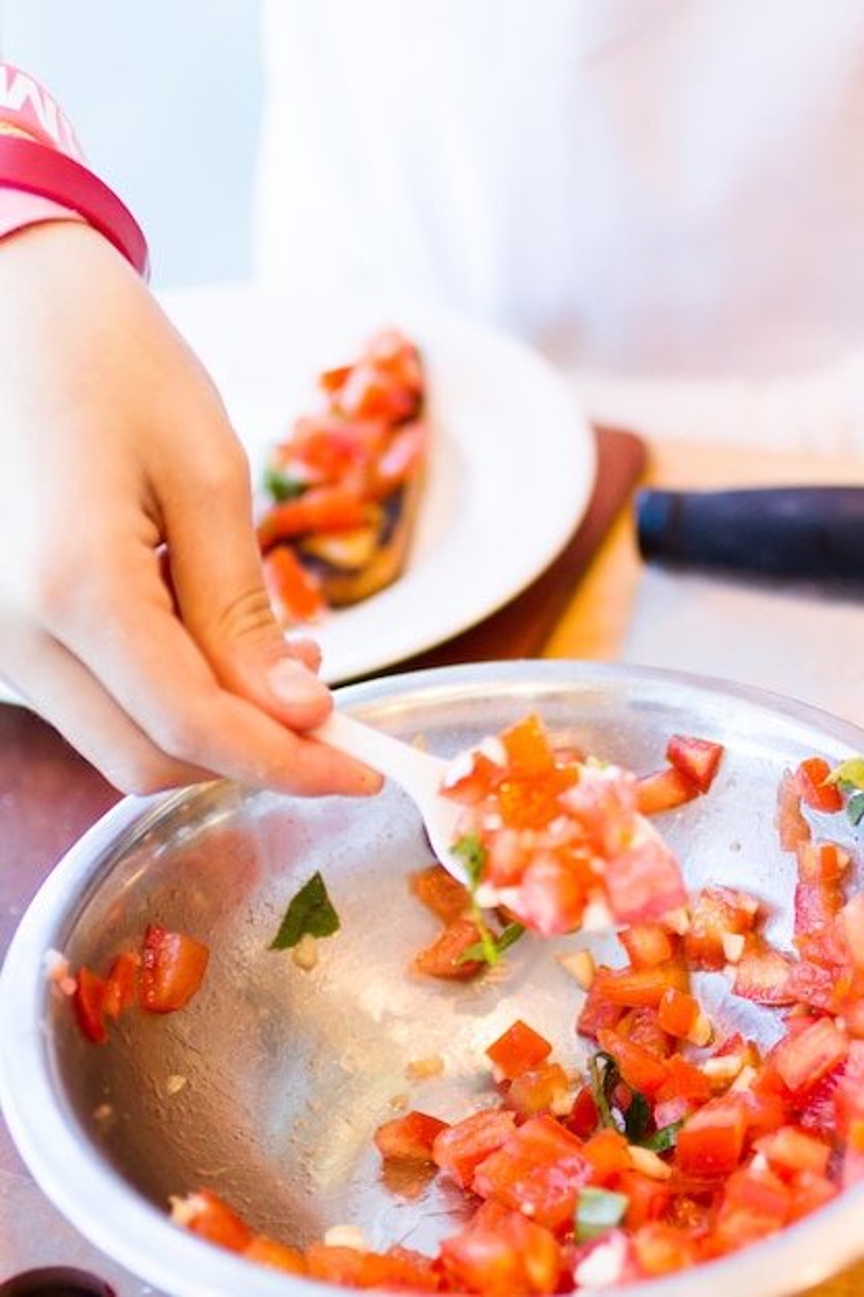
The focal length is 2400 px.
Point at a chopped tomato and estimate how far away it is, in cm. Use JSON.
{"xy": [535, 1173], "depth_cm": 56.7}
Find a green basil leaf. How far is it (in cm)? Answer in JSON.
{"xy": [307, 916], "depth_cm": 64.2}
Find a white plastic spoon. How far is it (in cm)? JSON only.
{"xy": [405, 775], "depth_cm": 59.1}
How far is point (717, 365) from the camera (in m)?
0.93
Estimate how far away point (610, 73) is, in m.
0.85
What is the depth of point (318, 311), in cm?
97.2
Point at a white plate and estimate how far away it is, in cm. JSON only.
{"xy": [473, 454], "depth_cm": 90.1}
